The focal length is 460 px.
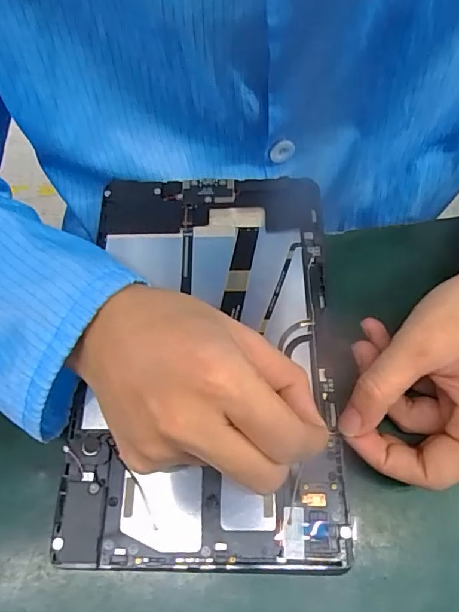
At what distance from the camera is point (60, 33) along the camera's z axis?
0.273 metres

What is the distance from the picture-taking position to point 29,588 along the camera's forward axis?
0.249 meters

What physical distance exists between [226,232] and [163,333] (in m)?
0.127

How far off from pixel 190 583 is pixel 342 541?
0.085 metres

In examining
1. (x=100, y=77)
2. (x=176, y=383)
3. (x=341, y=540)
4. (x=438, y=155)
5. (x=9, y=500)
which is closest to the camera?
(x=176, y=383)

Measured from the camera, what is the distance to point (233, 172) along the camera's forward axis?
1.221 feet

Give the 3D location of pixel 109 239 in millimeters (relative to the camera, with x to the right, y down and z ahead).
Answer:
(-82, -46, 314)

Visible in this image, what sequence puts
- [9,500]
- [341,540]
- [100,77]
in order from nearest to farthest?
[341,540]
[9,500]
[100,77]

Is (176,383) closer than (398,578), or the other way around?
(176,383)

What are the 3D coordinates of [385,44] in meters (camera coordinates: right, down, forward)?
(0.100, -0.168, 0.294)

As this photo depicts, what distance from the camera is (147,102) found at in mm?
321

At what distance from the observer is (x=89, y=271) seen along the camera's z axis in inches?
9.35

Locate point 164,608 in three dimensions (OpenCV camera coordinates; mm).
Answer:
(-34, 159, 240)

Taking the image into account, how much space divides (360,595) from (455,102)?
29.9 centimetres

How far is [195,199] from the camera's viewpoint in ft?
1.055

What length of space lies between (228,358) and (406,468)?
0.114 metres

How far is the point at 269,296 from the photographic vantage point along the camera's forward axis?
29.1cm

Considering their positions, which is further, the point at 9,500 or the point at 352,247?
the point at 352,247

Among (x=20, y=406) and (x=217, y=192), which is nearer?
(x=20, y=406)

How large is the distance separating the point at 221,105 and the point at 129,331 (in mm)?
188

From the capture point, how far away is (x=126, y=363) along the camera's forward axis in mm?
215

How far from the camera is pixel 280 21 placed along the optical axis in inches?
9.91
